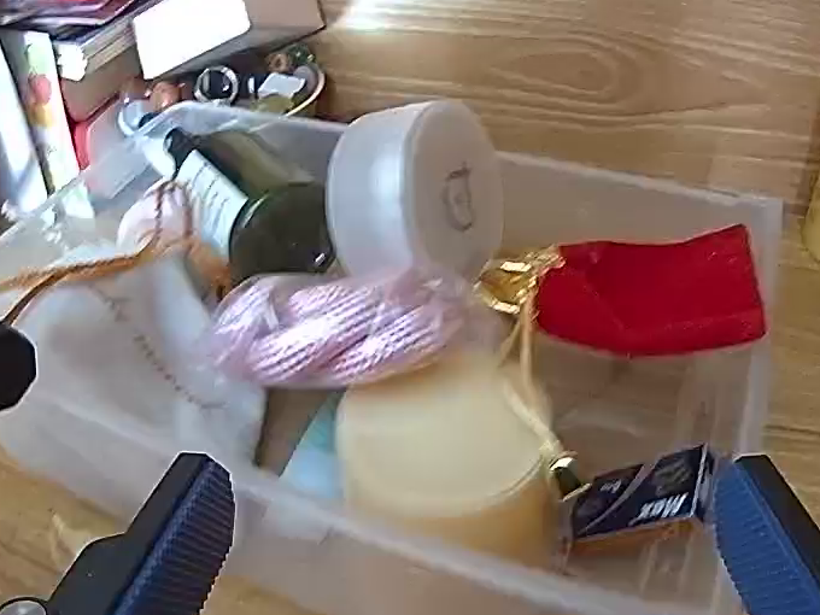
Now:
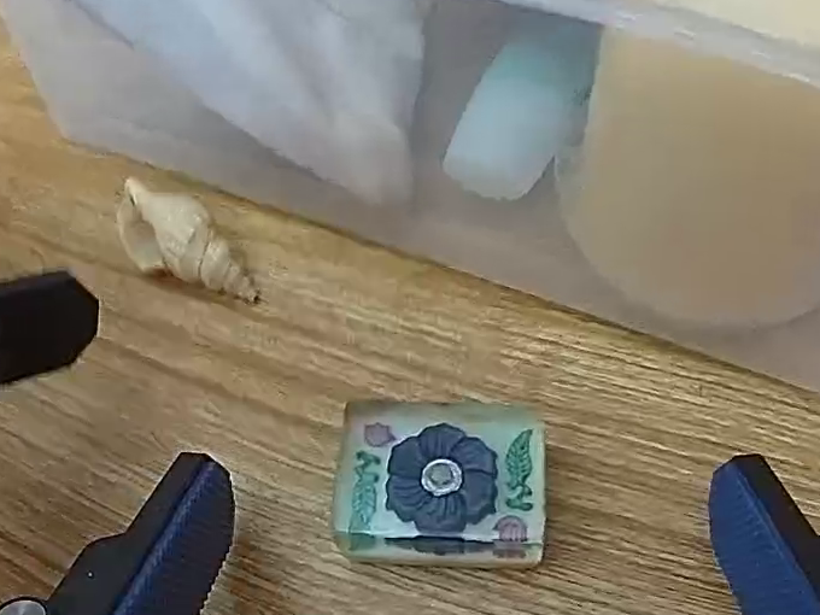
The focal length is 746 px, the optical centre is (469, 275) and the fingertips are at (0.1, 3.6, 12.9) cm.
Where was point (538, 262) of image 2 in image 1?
[318, 597]
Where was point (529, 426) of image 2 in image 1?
out of view
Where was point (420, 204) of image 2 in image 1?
[242, 555]
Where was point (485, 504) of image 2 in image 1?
out of view
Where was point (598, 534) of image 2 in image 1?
out of view
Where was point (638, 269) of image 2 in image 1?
[382, 609]
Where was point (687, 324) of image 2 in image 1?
out of view
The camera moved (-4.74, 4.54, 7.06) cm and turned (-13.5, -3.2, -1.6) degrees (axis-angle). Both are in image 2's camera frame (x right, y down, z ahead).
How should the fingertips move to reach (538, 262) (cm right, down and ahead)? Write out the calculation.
Match in image 1: (318, 597)
Lens distortion: too large to triangulate
Depth ≈ 14.4 cm
Right of the camera = (x - centre x) · depth / focal length = (538 - 469) · 14.4 / 746 = 1.3 cm
Down from the camera = (y - centre y) · depth / focal length = (262 - 275) · 14.4 / 746 = -0.3 cm
From the fingertips = (right, down, depth) - fingertips = (1.3, -0.3, 14.4) - (0.1, 3.6, 12.9) = (1.2, -3.9, 1.5) cm
Would the fingertips close on that exact spot? no
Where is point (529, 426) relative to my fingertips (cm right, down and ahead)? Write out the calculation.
Match in image 1: out of view, so can't triangulate
Depth ≈ 12.2 cm
Right of the camera = (x - centre x) · depth / focal length = (529 - 469) · 12.2 / 746 = 1.0 cm
Down from the camera = (y - centre y) · depth / focal length = (426 - 275) · 12.2 / 746 = 2.5 cm
From the fingertips = (right, down, depth) - fingertips = (1.0, 2.5, 12.2) - (0.1, 3.6, 12.9) = (0.9, -1.1, -0.7) cm
Would the fingertips close on that exact spot? maybe
